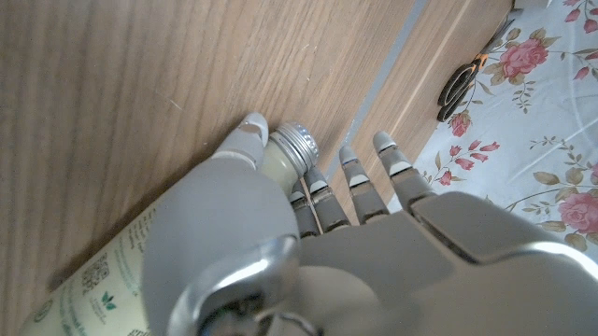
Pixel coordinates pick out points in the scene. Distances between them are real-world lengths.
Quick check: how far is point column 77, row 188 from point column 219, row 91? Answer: about 3.5 inches
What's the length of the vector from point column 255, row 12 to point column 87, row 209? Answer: about 5.6 inches
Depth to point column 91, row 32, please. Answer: about 3.5 inches
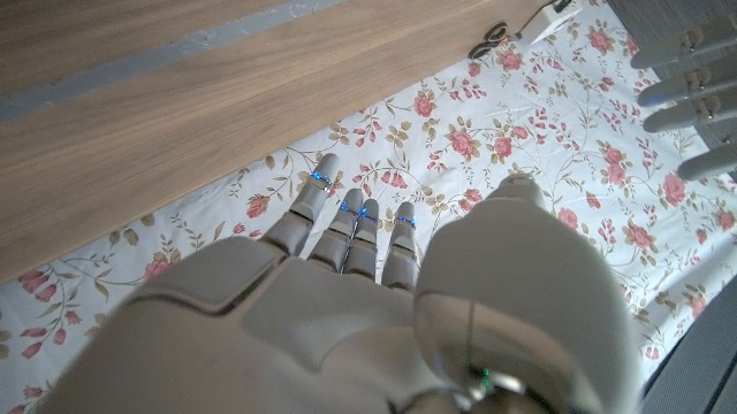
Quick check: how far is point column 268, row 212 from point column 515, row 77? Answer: about 26.0 inches
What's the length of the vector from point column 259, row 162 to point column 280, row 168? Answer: about 1.4 inches
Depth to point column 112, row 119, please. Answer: about 9.0 inches
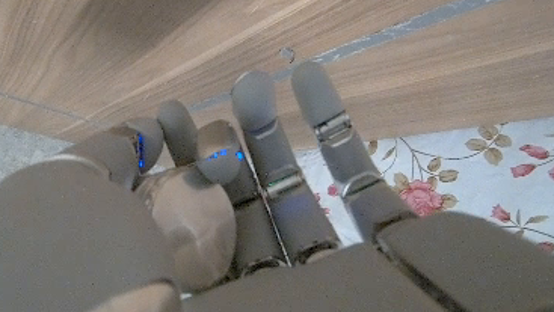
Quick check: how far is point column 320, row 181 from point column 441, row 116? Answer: about 8.3 inches
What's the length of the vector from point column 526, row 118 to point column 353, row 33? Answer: about 10.4 inches
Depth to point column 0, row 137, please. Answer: about 23.4 inches
